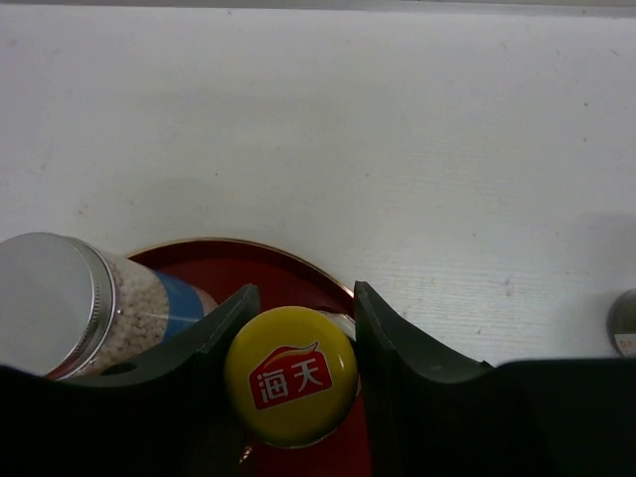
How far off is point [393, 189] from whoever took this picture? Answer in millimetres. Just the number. 307
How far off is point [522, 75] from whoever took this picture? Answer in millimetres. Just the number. 324
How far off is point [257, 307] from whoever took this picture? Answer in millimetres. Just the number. 132
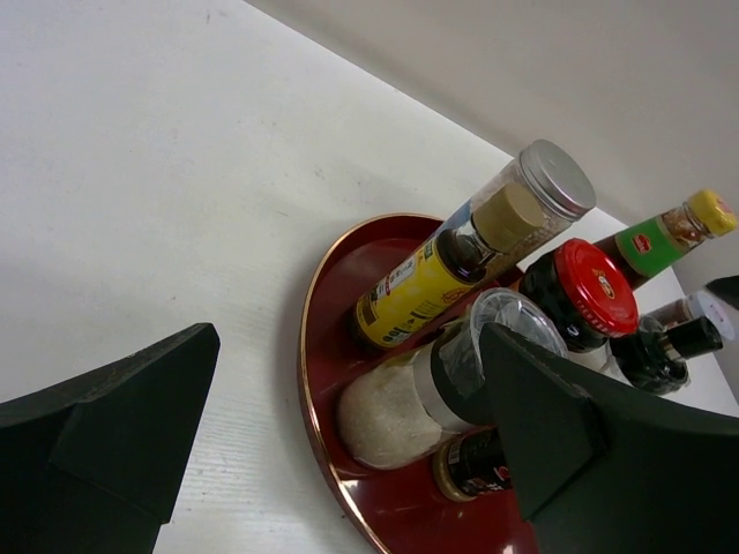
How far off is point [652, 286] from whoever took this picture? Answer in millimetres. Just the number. 679
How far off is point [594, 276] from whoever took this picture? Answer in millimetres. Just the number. 268
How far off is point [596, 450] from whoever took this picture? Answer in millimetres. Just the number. 76
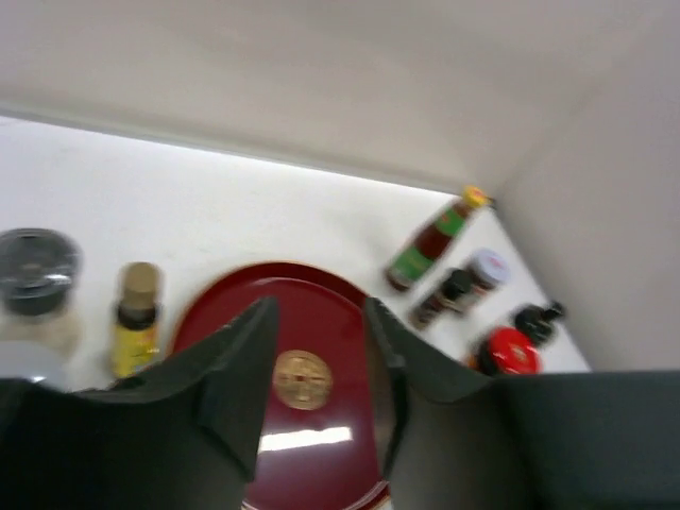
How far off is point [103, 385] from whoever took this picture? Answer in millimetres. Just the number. 387
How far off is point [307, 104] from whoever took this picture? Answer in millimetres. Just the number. 654
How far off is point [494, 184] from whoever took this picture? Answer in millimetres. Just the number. 928
